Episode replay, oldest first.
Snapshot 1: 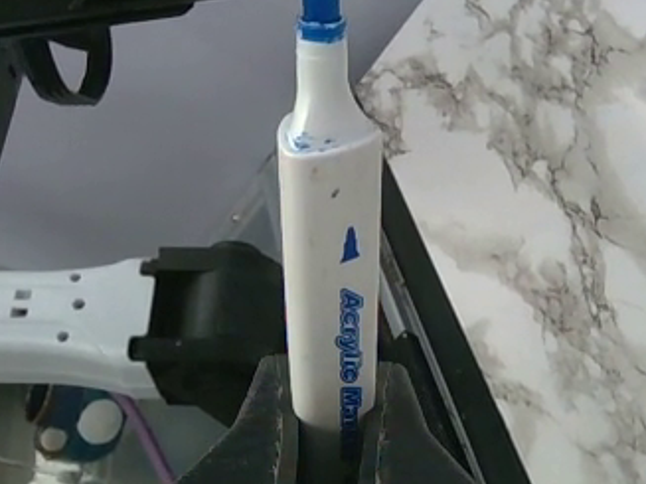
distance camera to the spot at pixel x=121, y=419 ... 73.1 centimetres
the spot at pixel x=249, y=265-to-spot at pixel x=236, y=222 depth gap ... 31.8 centimetres
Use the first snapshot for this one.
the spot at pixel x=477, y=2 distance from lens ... 54.1 centimetres
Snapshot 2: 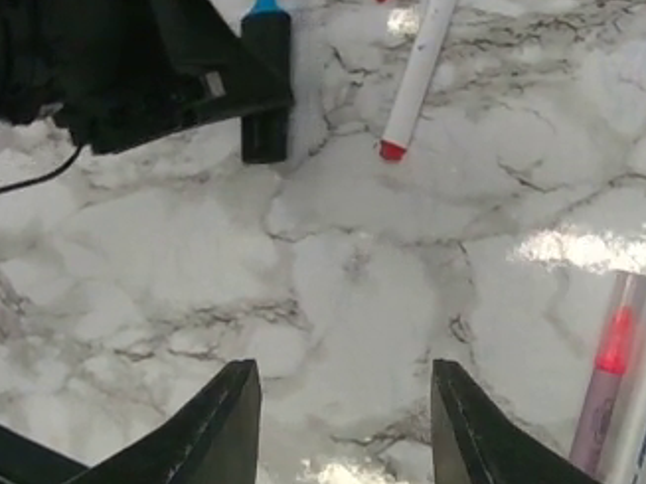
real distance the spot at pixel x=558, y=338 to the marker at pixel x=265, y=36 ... 20.5 centimetres
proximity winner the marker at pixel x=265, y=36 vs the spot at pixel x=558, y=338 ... the spot at pixel x=558, y=338
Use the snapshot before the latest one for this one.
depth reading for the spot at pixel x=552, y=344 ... 38.0 centimetres
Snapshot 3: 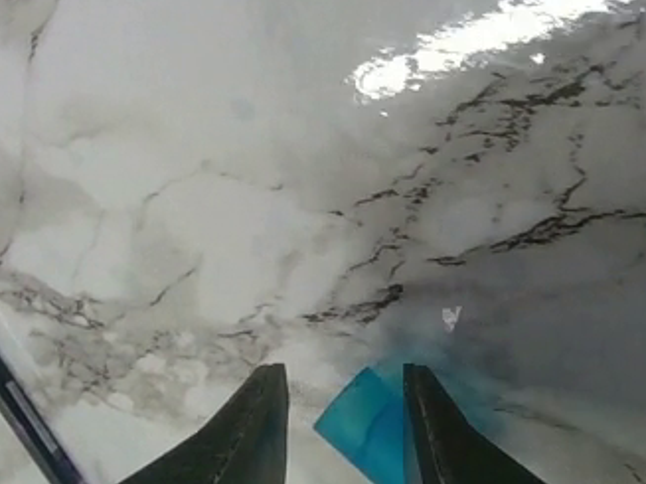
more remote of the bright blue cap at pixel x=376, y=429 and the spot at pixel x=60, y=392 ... the spot at pixel x=60, y=392
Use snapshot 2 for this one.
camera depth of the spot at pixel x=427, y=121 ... 35.8 centimetres
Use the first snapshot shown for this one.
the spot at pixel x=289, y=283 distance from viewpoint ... 9.7 centimetres
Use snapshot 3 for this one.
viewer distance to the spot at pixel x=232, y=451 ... 9.7 centimetres
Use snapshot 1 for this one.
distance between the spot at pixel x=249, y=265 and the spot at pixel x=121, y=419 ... 38.2 centimetres
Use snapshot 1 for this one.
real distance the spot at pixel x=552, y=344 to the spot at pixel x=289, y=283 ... 31.0 centimetres
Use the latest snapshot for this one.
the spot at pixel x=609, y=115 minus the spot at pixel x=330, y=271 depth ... -5.0 centimetres
